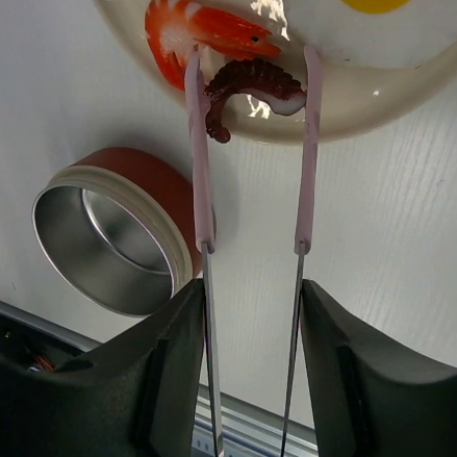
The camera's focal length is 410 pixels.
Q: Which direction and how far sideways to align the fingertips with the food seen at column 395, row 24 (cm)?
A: 5.9 cm right to line up with the food seen at column 395, row 24.
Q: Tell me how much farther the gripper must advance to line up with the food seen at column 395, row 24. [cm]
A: Around 9.2 cm forward.
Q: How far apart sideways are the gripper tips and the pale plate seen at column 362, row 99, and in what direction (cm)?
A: Something like 5.3 cm right.
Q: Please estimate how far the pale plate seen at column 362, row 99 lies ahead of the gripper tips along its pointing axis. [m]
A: Roughly 0.094 m ahead of the tips.
